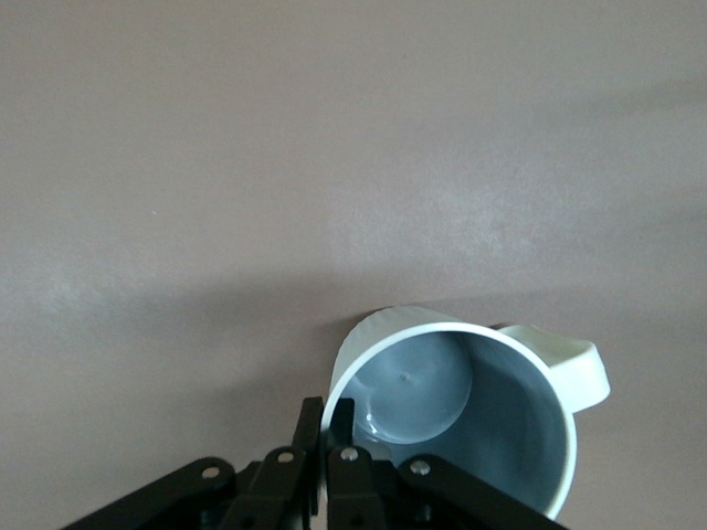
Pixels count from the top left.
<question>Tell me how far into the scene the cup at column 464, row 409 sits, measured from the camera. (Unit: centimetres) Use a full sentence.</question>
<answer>Along the camera's viewing axis, the cup at column 464, row 409 is 21.3 cm out.</answer>
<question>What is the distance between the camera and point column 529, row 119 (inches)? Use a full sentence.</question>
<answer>The range from the camera to point column 529, row 119 is 9.1 in.</answer>
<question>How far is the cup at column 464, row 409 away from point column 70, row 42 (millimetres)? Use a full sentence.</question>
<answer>The distance of the cup at column 464, row 409 from point column 70, row 42 is about 294 mm.</answer>
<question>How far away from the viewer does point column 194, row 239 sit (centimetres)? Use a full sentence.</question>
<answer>From the viewpoint of this photo, point column 194, row 239 is 23.8 cm away.</answer>
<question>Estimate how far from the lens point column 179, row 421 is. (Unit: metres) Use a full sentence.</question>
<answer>The estimated depth of point column 179, row 421 from the camera is 0.240 m.</answer>
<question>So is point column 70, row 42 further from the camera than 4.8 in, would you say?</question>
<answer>yes</answer>
